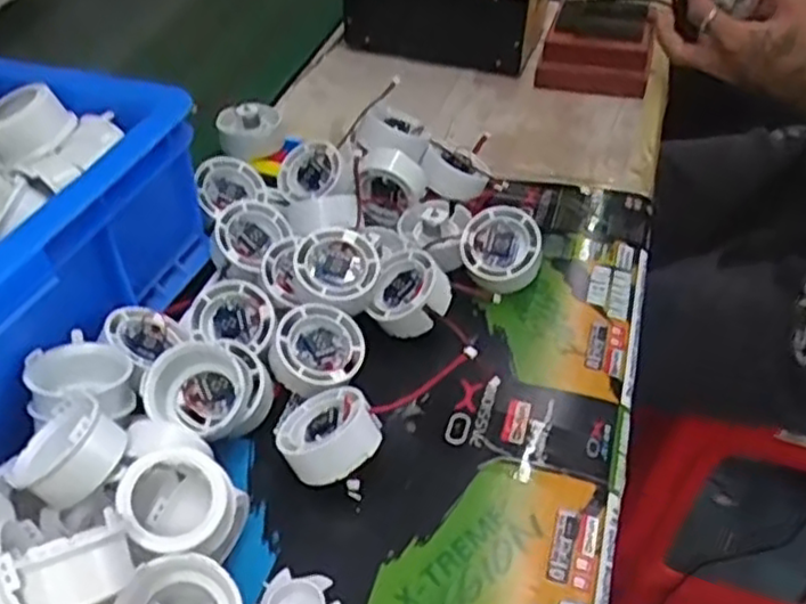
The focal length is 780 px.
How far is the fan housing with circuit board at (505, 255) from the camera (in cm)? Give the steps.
Opposite edges: (501, 205), (501, 294)
True size ~ 6.2 cm
Size in pixels = 294 - 205 = 89 px
Distance = focal length * true size / size in pixels = 780 * 6.2 / 89 = 54.3 cm
